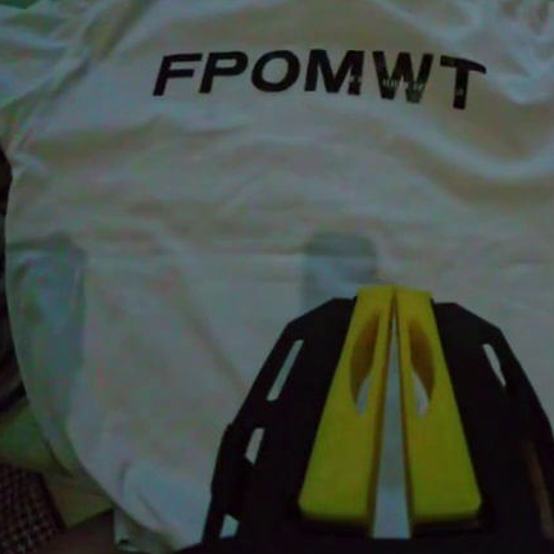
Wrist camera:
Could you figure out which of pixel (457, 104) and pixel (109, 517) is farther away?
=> pixel (109, 517)
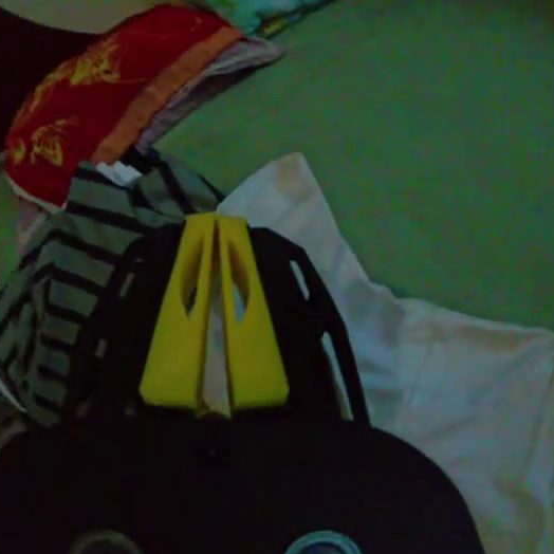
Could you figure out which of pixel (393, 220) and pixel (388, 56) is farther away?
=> pixel (388, 56)
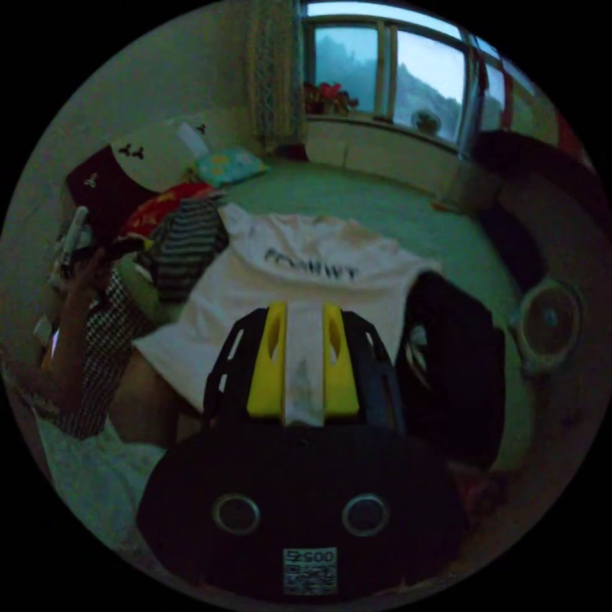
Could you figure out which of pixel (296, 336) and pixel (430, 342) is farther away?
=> pixel (296, 336)
